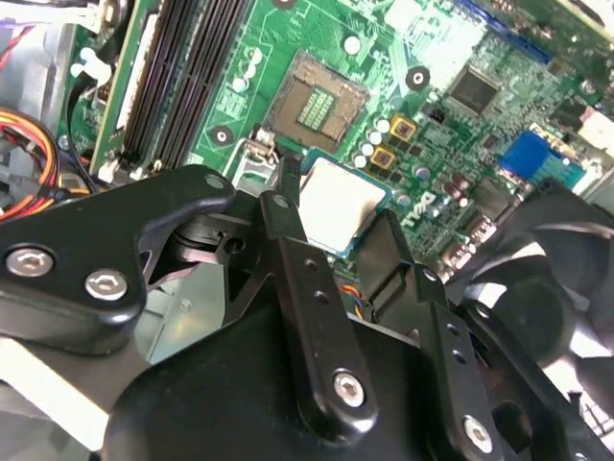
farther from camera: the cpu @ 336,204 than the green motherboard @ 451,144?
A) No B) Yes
A
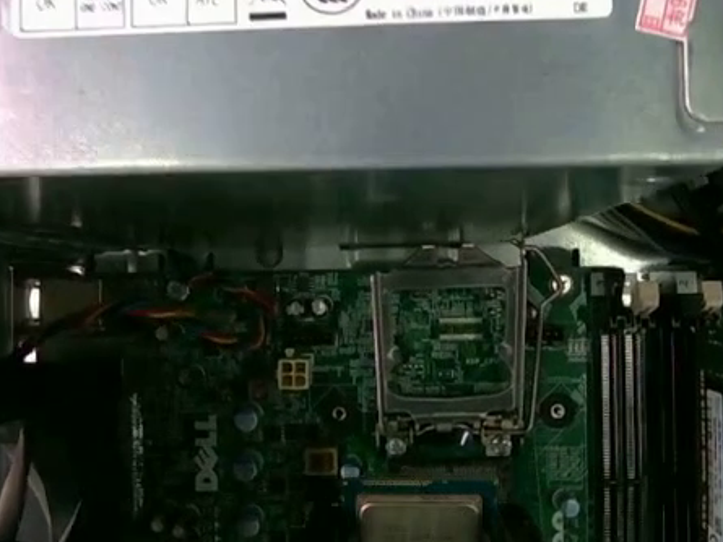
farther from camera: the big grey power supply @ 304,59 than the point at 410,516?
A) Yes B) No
B
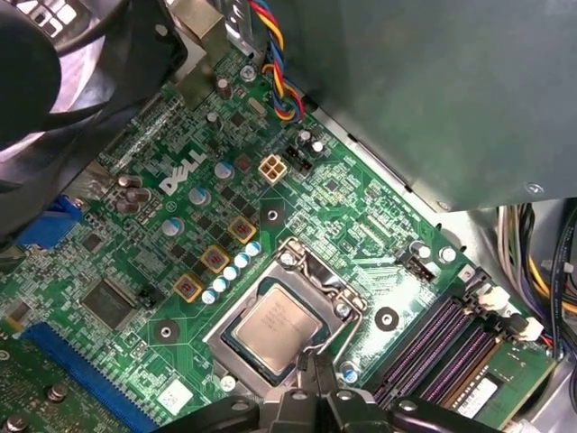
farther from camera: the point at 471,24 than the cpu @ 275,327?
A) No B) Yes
A
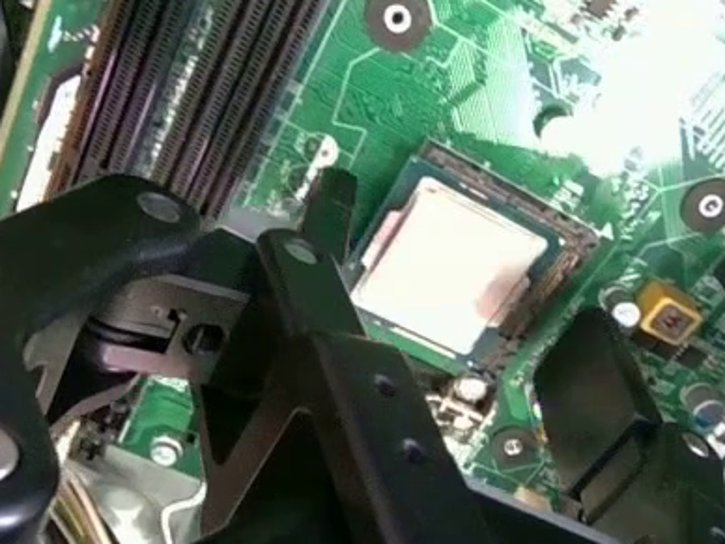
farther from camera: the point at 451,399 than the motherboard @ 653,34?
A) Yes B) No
A
